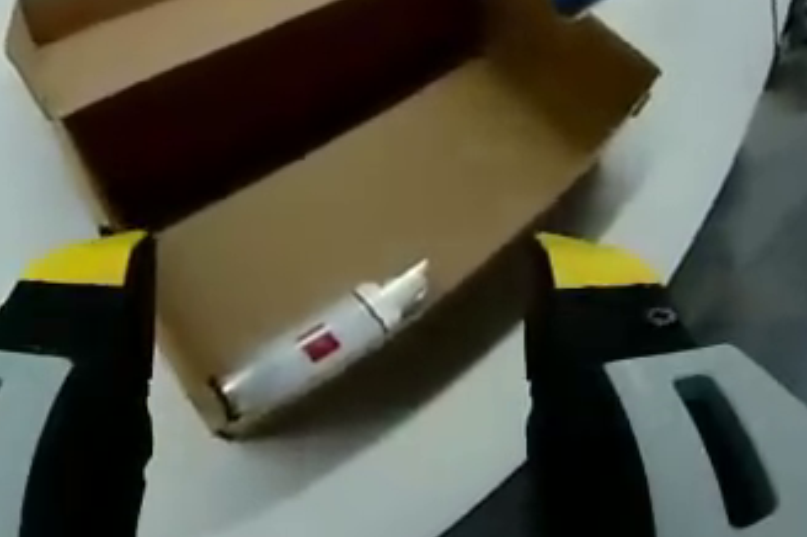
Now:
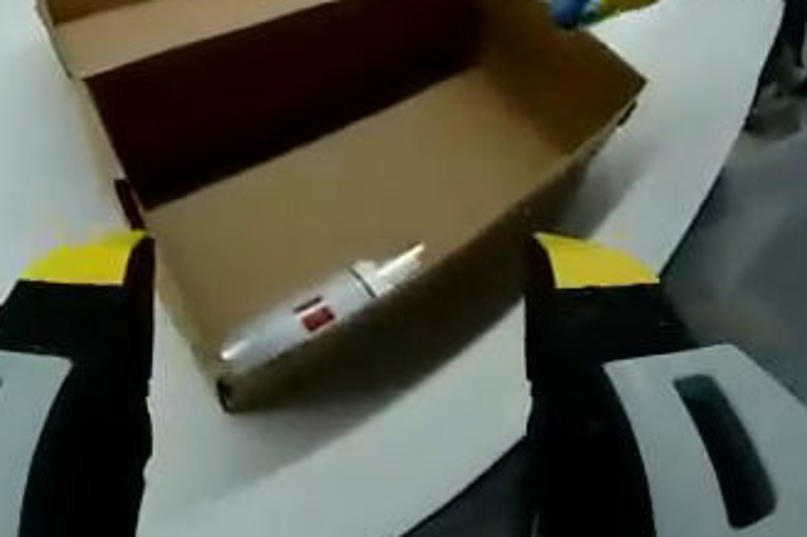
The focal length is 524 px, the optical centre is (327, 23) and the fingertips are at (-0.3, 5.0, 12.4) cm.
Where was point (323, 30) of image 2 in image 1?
[314, 36]
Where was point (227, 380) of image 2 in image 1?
[228, 413]
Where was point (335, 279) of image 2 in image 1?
[339, 304]
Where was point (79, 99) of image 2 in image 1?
[60, 138]
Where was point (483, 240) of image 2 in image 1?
[497, 257]
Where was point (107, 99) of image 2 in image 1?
[88, 136]
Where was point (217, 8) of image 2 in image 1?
[204, 16]
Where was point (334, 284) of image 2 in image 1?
[338, 309]
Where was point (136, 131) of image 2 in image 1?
[126, 158]
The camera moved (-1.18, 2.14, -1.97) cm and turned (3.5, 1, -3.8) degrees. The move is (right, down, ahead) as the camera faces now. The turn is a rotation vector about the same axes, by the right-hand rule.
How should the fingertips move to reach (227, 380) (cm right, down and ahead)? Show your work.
In image 1: (228, 413)
Lens distortion: too large to triangulate
Depth by eye ~ 14.4 cm
Right of the camera ~ -3.4 cm
Down from the camera ~ 12.0 cm
From the fingertips = (right, down, depth) - fingertips = (-3.4, 12.0, 14.4) - (-0.3, 5.0, 12.4) = (-3.1, 7.0, 2.0) cm
Between the fingers? no
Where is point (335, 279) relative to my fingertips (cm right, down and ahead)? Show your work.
In image 1: (339, 304)
Lens distortion: too large to triangulate
Depth by eye ~ 23.1 cm
Right of the camera ~ 0.4 cm
Down from the camera ~ 12.4 cm
From the fingertips = (right, down, depth) - fingertips = (0.4, 12.4, 23.1) - (-0.3, 5.0, 12.4) = (0.7, 7.4, 10.7) cm
Between the fingers? no
